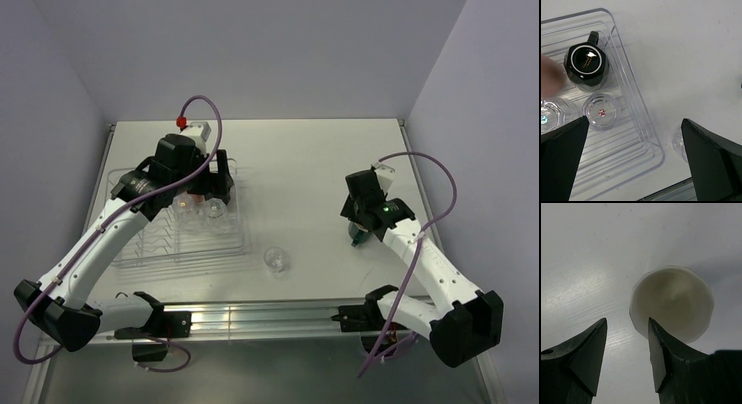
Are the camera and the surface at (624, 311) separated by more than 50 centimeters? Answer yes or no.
no
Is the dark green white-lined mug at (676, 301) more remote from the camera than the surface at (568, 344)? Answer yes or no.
yes
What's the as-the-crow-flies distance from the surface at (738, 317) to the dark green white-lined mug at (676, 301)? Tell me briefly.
10.6 centimeters
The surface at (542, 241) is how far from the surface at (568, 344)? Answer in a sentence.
I'd say 26.6 centimeters.
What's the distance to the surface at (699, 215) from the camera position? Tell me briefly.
25.7 centimeters, roughly.
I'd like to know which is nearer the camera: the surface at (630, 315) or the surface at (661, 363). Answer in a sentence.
The surface at (661, 363) sits closer.
